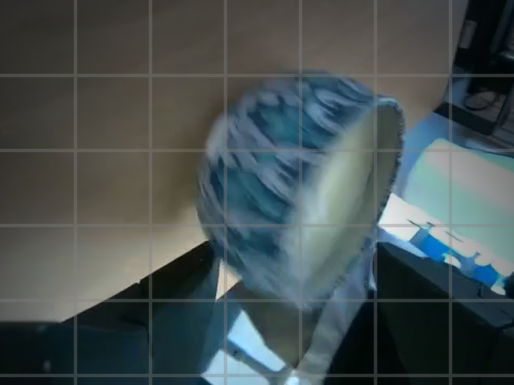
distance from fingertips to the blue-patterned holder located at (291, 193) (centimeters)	3.8
